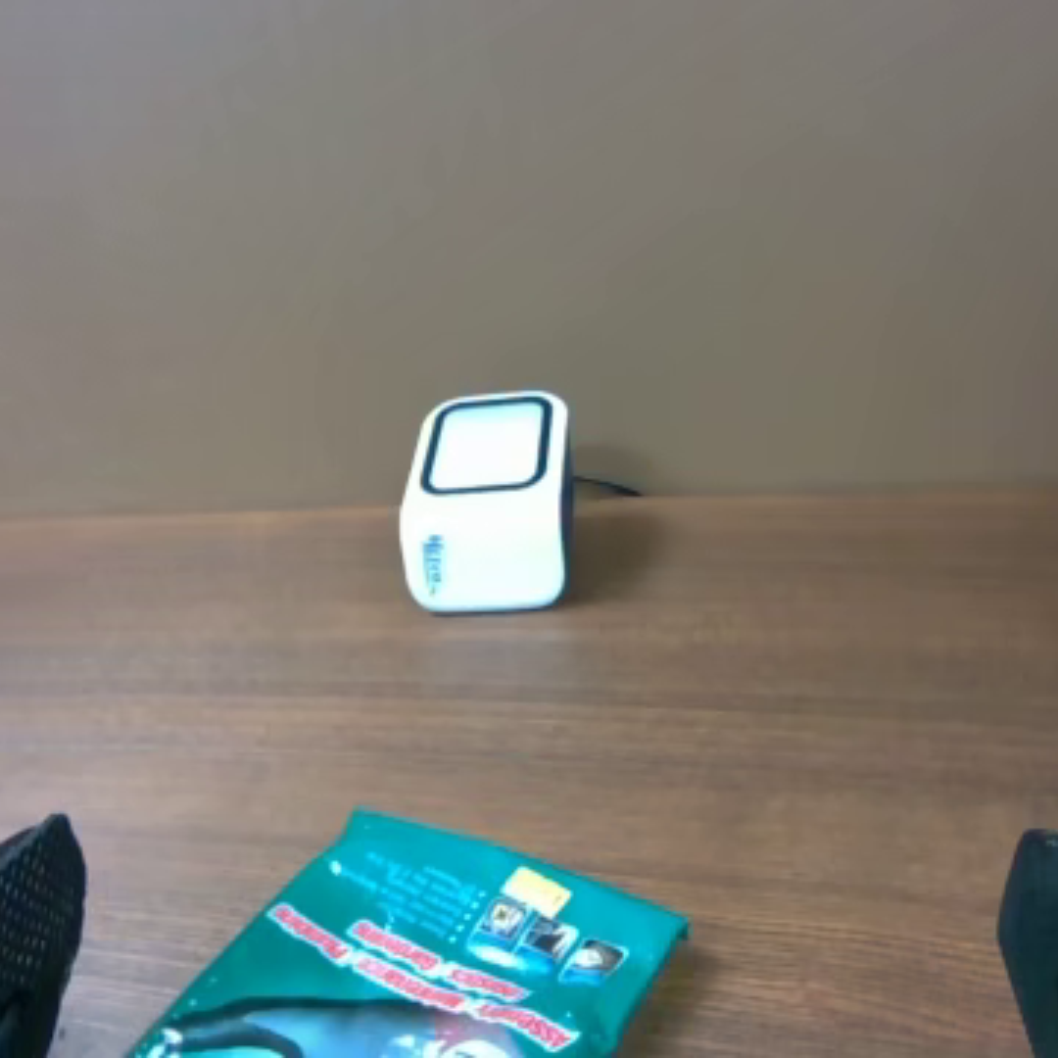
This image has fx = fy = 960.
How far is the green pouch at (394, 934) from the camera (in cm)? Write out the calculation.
Actual span ≈ 14.5 cm
Edge pixels: (239, 934), (683, 934)
Span in the image = 683 - 239 = 444 px
Depth = focal length · actual span / span in the image = 960 · 14.5 / 444 = 31.4 cm
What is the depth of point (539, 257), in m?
0.589
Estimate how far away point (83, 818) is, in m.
0.412
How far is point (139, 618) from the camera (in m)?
0.582
